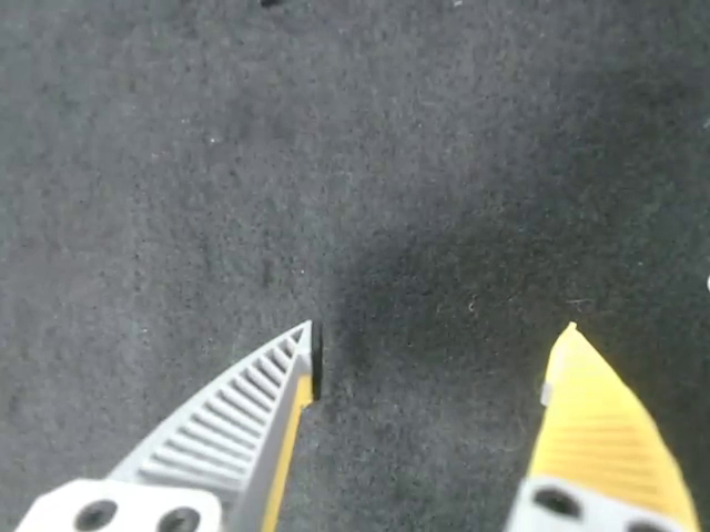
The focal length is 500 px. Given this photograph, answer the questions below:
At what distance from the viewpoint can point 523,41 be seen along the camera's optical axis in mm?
123

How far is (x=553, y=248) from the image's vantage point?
0.130m

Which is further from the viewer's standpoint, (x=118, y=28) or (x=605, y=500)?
(x=118, y=28)

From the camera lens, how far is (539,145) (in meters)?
0.126

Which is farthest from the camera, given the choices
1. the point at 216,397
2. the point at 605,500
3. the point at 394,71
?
the point at 394,71

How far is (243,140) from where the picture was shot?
12.9 centimetres

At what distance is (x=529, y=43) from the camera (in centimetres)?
12.3

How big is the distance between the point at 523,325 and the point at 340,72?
0.264 ft

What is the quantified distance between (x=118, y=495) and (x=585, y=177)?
0.120m

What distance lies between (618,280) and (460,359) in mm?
45

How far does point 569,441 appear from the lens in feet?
0.250

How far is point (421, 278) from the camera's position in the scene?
0.436 feet

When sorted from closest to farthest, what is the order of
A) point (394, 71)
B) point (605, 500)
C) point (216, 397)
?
point (605, 500)
point (216, 397)
point (394, 71)

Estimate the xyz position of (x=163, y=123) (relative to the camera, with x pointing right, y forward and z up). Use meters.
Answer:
(-0.046, 0.129, 0.035)

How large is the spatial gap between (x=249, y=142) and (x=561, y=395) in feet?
0.300

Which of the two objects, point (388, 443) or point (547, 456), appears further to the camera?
point (388, 443)

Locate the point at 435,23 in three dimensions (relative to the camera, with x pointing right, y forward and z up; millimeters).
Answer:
(22, 123, 57)

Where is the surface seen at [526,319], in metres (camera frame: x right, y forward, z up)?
(0.048, 0.133, -0.016)

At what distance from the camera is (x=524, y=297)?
0.434ft

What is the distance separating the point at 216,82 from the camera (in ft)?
0.416

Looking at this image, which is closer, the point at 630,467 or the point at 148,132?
the point at 630,467

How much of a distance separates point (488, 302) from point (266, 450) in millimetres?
72

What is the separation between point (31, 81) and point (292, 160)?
69 mm
